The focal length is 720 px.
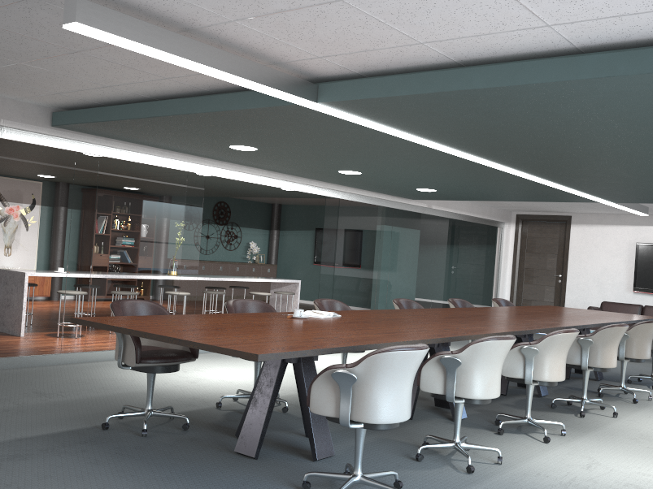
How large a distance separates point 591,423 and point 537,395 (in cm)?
108

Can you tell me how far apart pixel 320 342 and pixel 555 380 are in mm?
2047

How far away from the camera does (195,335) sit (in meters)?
3.48

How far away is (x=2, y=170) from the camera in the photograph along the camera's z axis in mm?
5915

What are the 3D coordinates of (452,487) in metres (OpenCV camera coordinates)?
(0.64, 1.24, 3.65)

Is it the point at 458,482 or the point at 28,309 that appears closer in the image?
the point at 458,482

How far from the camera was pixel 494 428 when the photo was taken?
505cm

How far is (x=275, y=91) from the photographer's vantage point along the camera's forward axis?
401 cm

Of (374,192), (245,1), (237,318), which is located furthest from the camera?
(374,192)

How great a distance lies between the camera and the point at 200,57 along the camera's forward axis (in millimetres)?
3586

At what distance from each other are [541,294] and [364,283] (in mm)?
4503

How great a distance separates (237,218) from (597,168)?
10.9m

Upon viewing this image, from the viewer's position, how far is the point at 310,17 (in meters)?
3.24

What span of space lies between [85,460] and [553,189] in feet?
19.0

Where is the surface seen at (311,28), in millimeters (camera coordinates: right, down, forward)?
(-68, -1012, 3393)

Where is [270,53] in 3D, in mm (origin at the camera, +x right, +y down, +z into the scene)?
(-299, -1023, 3883)

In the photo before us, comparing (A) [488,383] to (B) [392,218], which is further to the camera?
(B) [392,218]

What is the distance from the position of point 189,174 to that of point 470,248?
625 cm

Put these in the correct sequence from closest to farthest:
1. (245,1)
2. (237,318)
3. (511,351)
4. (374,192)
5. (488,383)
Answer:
1. (245,1)
2. (488,383)
3. (237,318)
4. (511,351)
5. (374,192)

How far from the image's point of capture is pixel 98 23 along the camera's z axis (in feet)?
10.3

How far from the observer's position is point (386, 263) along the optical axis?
10.3m

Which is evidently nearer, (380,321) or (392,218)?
(380,321)

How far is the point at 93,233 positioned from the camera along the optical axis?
6.58 meters
